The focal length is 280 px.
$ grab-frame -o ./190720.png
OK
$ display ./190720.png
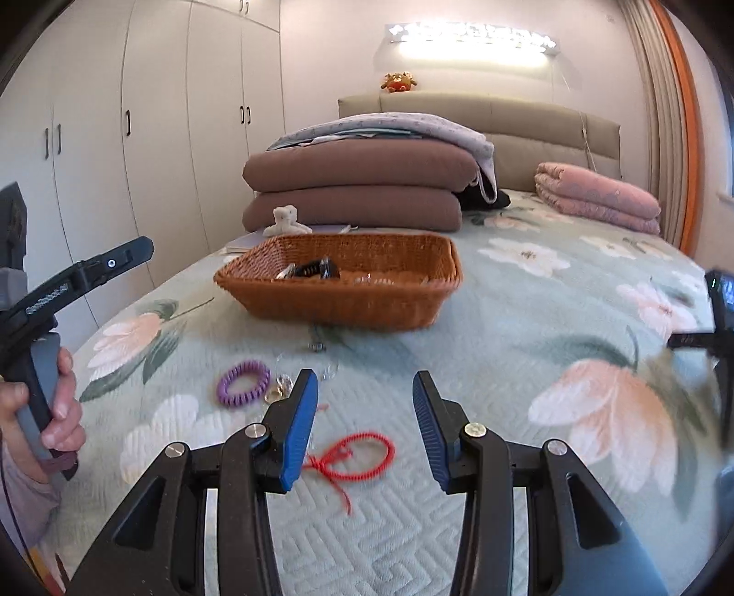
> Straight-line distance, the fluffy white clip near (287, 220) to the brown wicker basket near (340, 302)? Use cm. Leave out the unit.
40.1
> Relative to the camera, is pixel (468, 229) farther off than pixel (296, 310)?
Yep
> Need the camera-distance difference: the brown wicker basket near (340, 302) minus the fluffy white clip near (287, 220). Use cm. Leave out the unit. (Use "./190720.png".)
-31.9
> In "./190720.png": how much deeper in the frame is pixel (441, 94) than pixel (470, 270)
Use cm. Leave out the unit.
87.5
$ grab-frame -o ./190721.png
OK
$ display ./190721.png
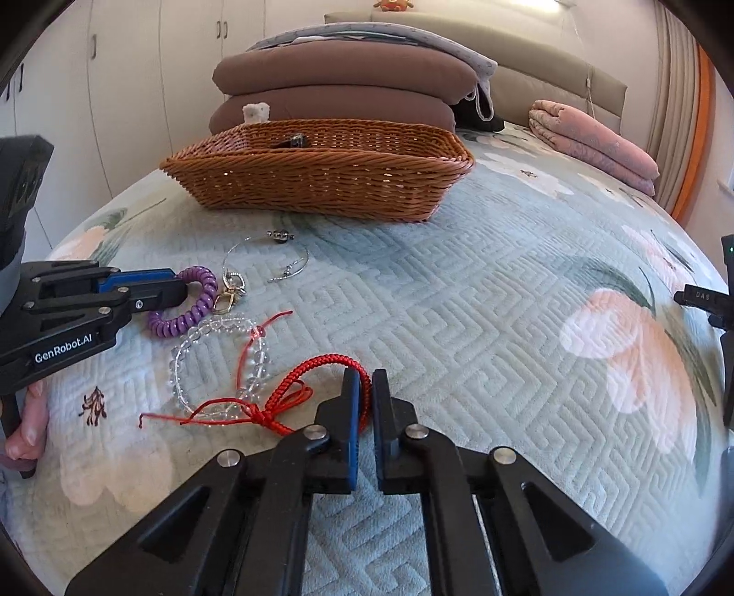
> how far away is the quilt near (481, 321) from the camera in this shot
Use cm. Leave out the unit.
15.5
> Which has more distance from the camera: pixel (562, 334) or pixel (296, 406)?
pixel (562, 334)
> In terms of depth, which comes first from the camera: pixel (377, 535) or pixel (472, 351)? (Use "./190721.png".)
pixel (377, 535)
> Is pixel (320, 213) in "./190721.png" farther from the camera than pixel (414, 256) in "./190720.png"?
Nope
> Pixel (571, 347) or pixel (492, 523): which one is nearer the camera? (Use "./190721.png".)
pixel (492, 523)
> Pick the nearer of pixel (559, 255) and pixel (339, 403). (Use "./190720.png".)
pixel (339, 403)
